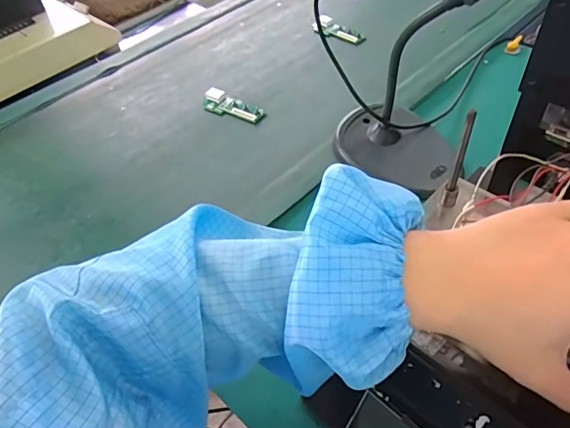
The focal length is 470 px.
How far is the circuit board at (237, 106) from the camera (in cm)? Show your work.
Edges: (204, 95), (263, 117)
True size ≈ 9.1 cm
Size in the image = sqrt((263 - 204)^2 + (117 - 95)^2) = 63 px
Distance from the camera = focal length * true size / size in the image = 470 * 9.1 / 63 = 67.9 cm
